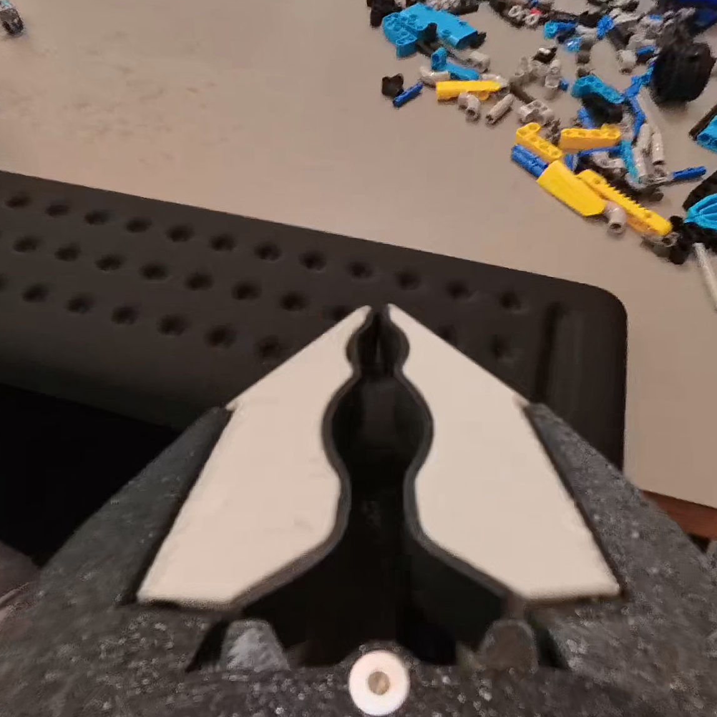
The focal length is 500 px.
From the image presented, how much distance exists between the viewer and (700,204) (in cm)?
24.0

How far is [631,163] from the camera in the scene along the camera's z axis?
26.0 cm

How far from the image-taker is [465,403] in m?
0.095

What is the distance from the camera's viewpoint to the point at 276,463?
8.4cm

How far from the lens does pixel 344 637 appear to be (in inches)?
6.29

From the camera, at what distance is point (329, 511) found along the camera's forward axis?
75 millimetres

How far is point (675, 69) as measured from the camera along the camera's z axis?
277mm

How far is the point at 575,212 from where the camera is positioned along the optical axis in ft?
0.834

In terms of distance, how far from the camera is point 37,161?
0.986ft
